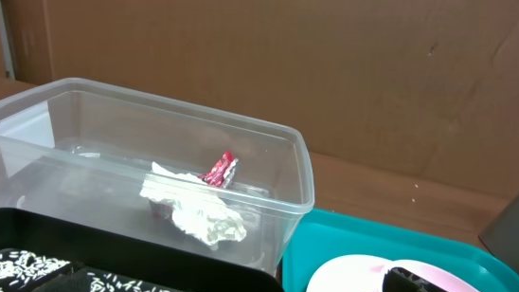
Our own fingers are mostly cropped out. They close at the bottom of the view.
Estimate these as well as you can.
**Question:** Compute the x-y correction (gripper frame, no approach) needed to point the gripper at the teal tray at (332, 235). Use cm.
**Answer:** Right 12.3 cm, then down 17.7 cm.

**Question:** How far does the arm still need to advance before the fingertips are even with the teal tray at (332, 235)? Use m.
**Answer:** Approximately 0.250 m.

